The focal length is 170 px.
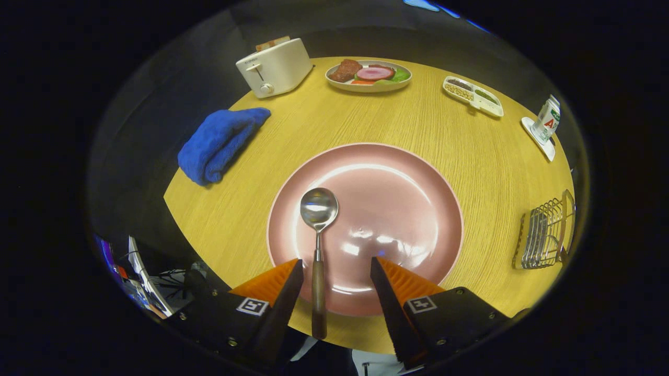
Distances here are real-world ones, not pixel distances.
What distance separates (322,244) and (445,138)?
0.235m

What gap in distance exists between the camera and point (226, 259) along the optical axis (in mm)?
180

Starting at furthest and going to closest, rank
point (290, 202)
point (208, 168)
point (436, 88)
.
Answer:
point (436, 88), point (208, 168), point (290, 202)

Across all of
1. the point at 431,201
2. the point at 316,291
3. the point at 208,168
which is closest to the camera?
the point at 316,291

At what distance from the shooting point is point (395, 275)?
0.106m

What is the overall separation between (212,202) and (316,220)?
7.50 inches

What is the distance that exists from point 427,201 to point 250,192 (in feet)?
0.732

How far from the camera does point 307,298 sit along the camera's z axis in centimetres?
12.9

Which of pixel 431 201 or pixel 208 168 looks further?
pixel 208 168

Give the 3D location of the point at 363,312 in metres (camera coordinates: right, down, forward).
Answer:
(0.021, 0.118, 0.114)

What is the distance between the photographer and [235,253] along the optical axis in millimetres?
182

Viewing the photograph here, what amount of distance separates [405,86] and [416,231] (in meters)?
0.342

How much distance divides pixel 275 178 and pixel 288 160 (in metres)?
0.035

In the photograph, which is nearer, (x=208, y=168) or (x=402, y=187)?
(x=402, y=187)

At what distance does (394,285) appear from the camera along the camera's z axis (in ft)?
0.300

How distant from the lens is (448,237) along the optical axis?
5.35 inches

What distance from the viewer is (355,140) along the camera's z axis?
0.224 m

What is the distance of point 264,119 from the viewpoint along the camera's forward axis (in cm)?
27.8

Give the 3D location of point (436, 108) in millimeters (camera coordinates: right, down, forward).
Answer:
(179, -182, 237)

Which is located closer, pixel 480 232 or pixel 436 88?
pixel 480 232

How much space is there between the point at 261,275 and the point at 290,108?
1.059 feet

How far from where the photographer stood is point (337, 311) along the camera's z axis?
0.384 feet

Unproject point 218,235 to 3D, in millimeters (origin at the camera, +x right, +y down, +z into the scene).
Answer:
(-175, 67, 197)
